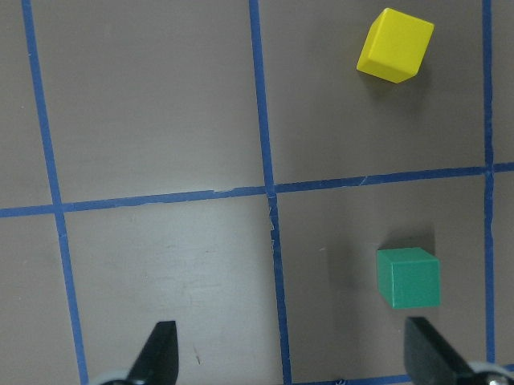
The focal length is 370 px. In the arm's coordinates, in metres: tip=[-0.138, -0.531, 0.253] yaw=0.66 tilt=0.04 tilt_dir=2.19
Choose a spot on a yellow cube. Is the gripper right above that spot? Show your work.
Yellow cube: at (398, 36)
Going straight down, the gripper lands at: (271, 228)
Gap right in the picture: about 0.119 m
Gap up in the picture: about 0.187 m
Picture right, in the arm's axes = (cos(yaw), sin(yaw)) = (cos(0.66), sin(0.66)) = (0.790, 0.613)
Picture up, in the arm's axes = (-sin(yaw), cos(yaw)) = (-0.613, 0.790)
Move = gap right * picture right + gap up * picture up = 0.119 * (0.790, 0.613) + 0.187 * (-0.613, 0.790) = (-0.021, 0.221) m
New position = tip + move = (-0.138, -0.531) + (-0.021, 0.221) = (-0.159, -0.310) m
Length of the move = sqrt((-0.021)^2 + 0.221^2) = 0.222 m
Lined up (within 0.02 m)? 0.222 >= 0.02, so no
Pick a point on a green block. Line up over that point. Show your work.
Green block: at (407, 272)
Going straight down, the gripper lands at: (271, 228)
Gap right in the picture: about 0.134 m
Gap up in the picture: about -0.038 m
Picture right, in the arm's axes = (cos(yaw), sin(yaw)) = (cos(0.66), sin(0.66)) = (0.790, 0.613)
Picture up, in the arm's axes = (-sin(yaw), cos(yaw)) = (-0.613, 0.790)
Move = gap right * picture right + gap up * picture up = 0.134 * (0.790, 0.613) + (-0.038) * (-0.613, 0.790) = (0.129, 0.052) m
New position = tip + move = (-0.138, -0.531) + (0.129, 0.052) = (-0.009, -0.479) m
Length of the move = sqrt(0.129^2 + 0.052^2) = 0.139 m
Lined up already (within 0.02 m)? 0.139 >= 0.02, so no
